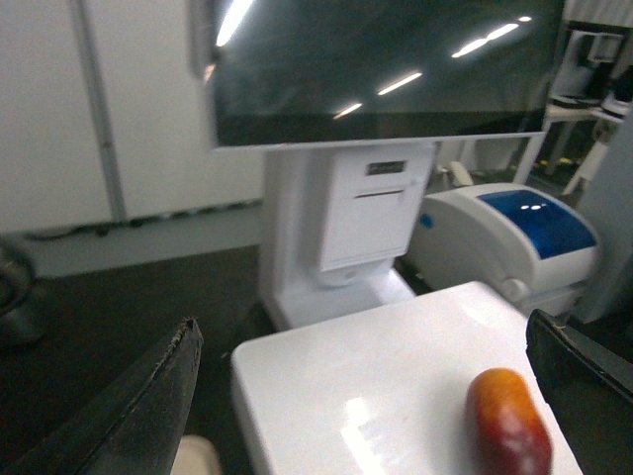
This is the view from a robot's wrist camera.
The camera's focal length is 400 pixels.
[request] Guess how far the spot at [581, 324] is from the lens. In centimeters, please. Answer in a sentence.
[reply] The distance between the lens and the spot at [581, 324] is 63.9 cm.
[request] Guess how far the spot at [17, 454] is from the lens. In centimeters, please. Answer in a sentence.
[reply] The distance between the lens and the spot at [17, 454] is 38.2 cm.
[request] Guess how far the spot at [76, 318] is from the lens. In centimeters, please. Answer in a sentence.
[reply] The distance between the lens and the spot at [76, 318] is 51.7 cm.
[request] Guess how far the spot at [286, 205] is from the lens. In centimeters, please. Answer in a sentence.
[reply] The distance between the lens and the spot at [286, 205] is 44.4 cm.
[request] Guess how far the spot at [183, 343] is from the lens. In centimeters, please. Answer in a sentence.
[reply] The distance between the lens and the spot at [183, 343] is 9.0 cm.
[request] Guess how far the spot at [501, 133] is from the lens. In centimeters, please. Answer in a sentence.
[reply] The distance between the lens and the spot at [501, 133] is 41.5 cm.
